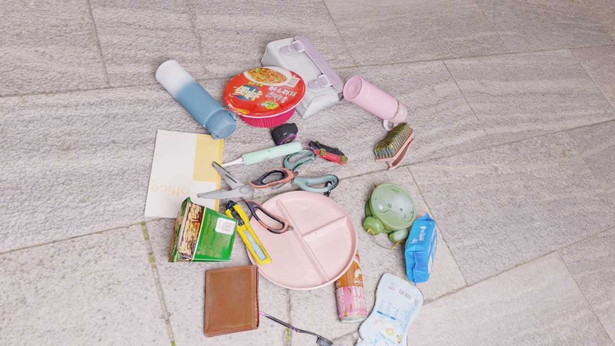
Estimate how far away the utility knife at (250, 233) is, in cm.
87.3
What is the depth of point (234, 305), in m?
0.803
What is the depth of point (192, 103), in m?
0.953
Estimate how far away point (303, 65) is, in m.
1.087
